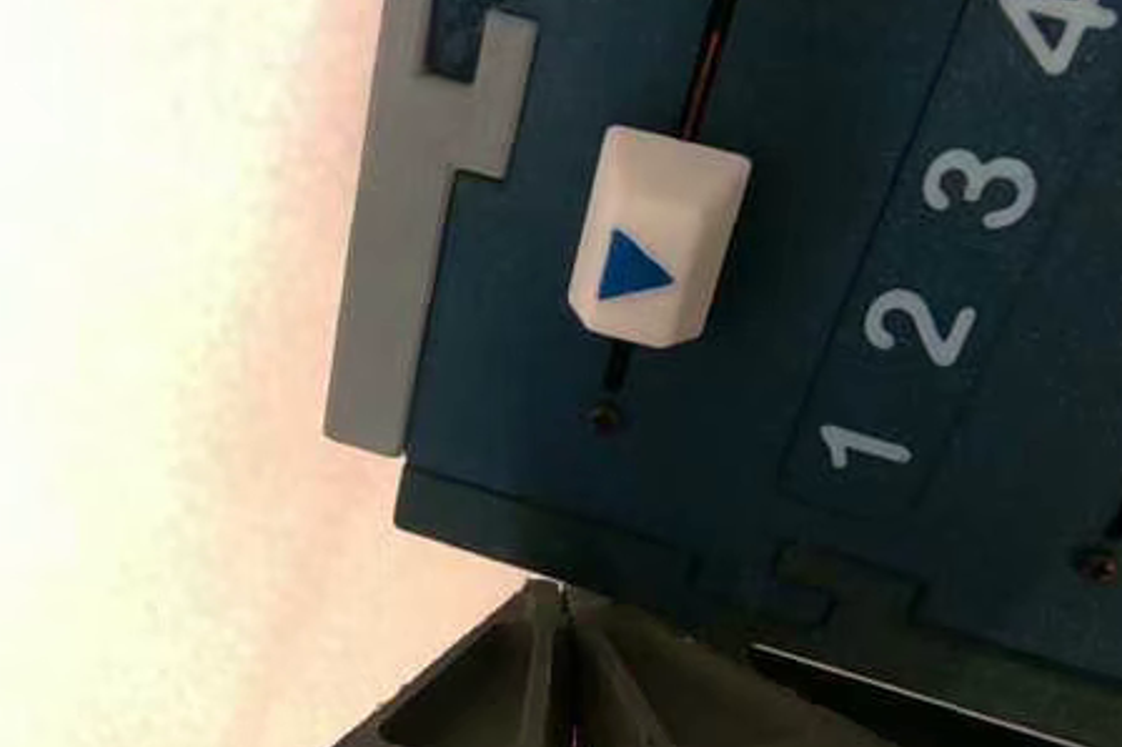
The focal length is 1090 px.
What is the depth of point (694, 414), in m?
0.11
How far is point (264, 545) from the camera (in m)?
0.26
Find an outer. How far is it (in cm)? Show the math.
Pixel: (659, 234)
Endpoints: (629, 343), (679, 141)
Size in the image = sqrt((679 - 629)^2 + (343 - 141)^2) = 208 px
Real size: about 1.8 cm
Distance from the camera = focal length * real size / size in the image = 1090 * 1.8 / 208 = 9.4 cm
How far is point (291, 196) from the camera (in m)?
0.21
